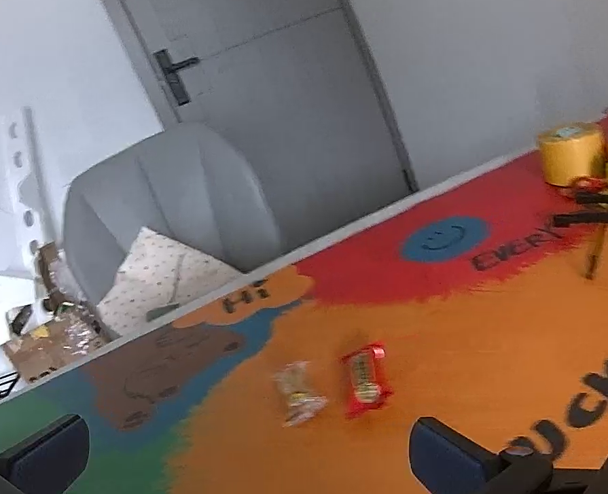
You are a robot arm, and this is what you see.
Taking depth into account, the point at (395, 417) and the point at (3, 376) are 206.7 cm apart.
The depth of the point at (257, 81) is 192.2 cm.
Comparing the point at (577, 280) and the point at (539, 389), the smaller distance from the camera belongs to the point at (539, 389).
